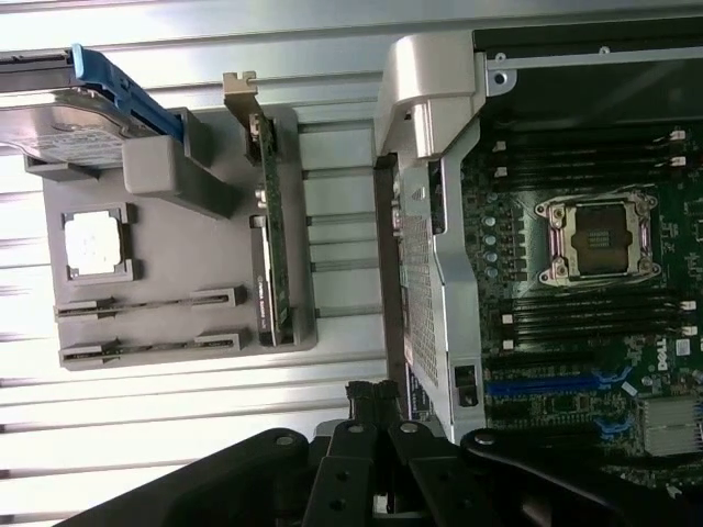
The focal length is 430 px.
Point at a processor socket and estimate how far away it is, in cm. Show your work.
Pixel: (599, 233)
Edges: (549, 243), (650, 236)
Apparent size = √((650 - 549)² + (243 - 236)²) = 101 px
Physical size ≈ 8.3 cm
Distance = focal length · physical size / apparent size = 430 · 8.3 / 101 = 35.3 cm
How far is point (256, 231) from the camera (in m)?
0.289
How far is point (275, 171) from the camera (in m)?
0.314
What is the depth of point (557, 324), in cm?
35.4
